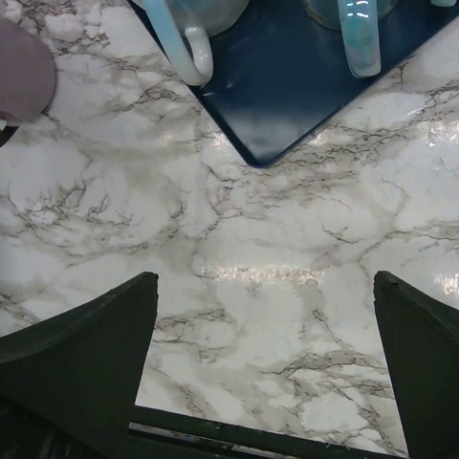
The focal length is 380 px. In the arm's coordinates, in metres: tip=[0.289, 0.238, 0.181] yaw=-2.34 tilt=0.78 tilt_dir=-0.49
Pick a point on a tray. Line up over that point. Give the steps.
Tray: pixel (282, 78)
Spot straight below the gripper: (325, 230)
Error right in the picture: about -0.032 m
Error up in the picture: about 0.119 m
Picture right, in the arm's axes = (cos(yaw), sin(yaw)) = (cos(-2.34), sin(-2.34)) = (-0.696, -0.718)
Picture up, in the arm's axes = (-sin(yaw), cos(yaw)) = (0.718, -0.696)
Move = error right * picture right + error up * picture up = -0.032 * (-0.696, -0.718) + 0.119 * (0.718, -0.696) = (0.108, -0.060) m
Goal = tip + move = (0.289, 0.238) + (0.108, -0.060) = (0.397, 0.178) m
Length of the move = sqrt(0.108^2 + (-0.060)^2) = 0.124 m
Lined up to begin with (within 0.02 m)? 0.124 >= 0.02, so no
